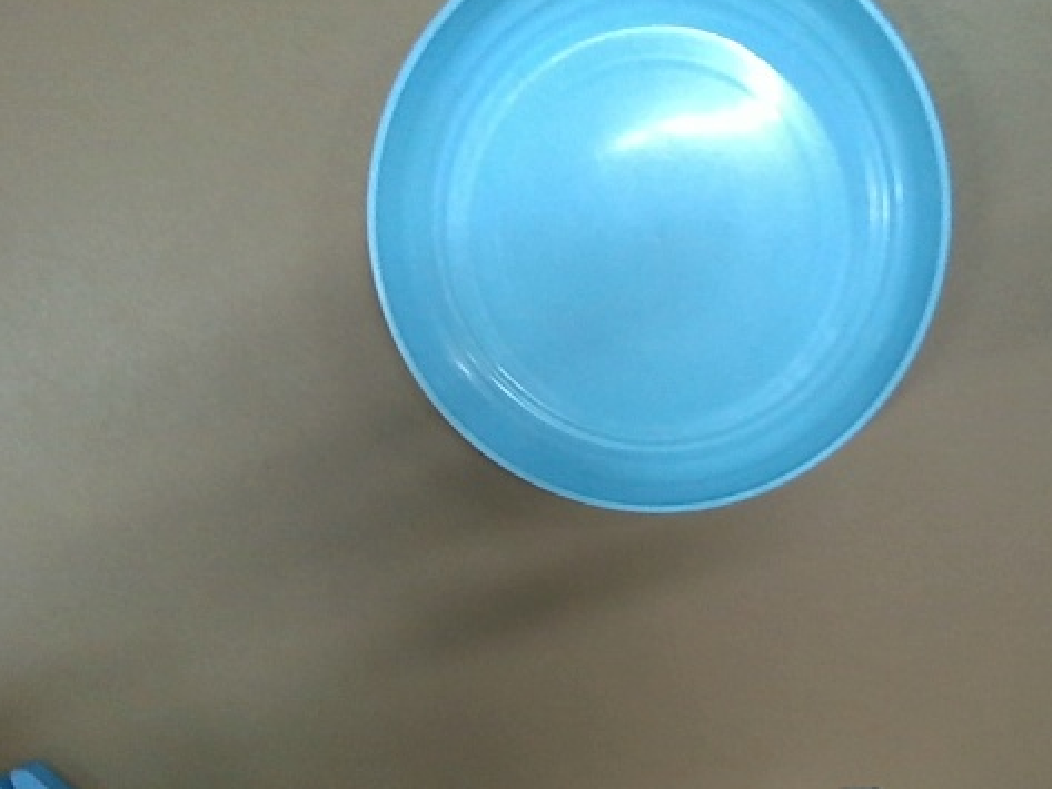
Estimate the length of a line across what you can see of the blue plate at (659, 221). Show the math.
Real size ≈ 19.7 cm
Opposite edges: (368, 233), (950, 233)
Size in the image = 950 - 368 = 582 px
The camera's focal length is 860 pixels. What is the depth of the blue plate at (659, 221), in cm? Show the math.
Depth = focal length * real size / size in the image = 860 * 19.7 / 582 = 29.1 cm
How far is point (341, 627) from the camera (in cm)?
37.8
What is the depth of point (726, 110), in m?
0.297
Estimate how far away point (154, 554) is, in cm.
36.7
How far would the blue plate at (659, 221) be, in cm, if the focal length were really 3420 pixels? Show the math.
Depth = focal length * real size / size in the image = 3420 * 19.7 / 582 = 115.8 cm
